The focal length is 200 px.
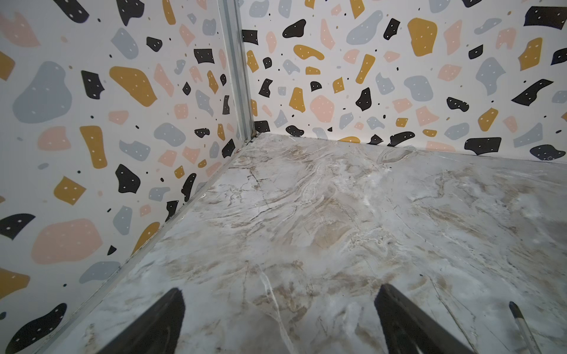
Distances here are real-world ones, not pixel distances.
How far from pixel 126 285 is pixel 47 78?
213 mm

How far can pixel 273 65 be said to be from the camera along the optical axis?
0.45 m

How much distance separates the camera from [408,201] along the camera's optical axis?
0.29 meters

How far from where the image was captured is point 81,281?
0.23 metres

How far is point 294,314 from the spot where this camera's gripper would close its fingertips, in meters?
0.12

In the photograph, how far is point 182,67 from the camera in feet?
1.09

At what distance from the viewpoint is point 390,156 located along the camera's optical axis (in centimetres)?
39.5

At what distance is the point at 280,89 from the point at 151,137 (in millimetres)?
301

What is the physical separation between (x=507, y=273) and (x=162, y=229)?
44.8 cm

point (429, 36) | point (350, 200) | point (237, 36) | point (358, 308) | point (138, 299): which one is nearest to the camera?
point (358, 308)

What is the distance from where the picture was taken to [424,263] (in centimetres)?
22.1

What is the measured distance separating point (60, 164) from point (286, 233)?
0.26m

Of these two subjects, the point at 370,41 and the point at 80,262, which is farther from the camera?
the point at 370,41

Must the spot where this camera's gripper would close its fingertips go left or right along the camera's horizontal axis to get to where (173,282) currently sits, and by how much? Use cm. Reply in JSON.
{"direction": "left", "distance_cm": 11.9}

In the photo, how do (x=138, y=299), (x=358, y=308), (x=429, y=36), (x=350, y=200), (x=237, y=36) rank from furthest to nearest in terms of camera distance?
(x=237, y=36), (x=429, y=36), (x=350, y=200), (x=138, y=299), (x=358, y=308)

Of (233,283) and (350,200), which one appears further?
(350,200)

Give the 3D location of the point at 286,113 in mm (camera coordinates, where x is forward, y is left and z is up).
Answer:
(501, -15, 164)

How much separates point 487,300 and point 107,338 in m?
0.36

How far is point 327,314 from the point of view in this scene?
0.19 m

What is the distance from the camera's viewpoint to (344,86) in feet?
1.42

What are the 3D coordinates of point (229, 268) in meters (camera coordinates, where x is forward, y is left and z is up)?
(0.231, 0.059, -0.093)

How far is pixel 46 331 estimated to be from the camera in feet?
0.69

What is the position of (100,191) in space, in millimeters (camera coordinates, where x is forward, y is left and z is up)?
(243, 221, -9)

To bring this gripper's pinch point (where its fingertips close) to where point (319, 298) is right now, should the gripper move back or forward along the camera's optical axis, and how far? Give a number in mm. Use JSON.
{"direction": "forward", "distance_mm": 105}

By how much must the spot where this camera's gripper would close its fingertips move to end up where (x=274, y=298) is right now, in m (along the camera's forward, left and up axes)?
(0.108, 0.005, -0.059)

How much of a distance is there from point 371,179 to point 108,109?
1.270 feet

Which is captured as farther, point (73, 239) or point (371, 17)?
point (371, 17)
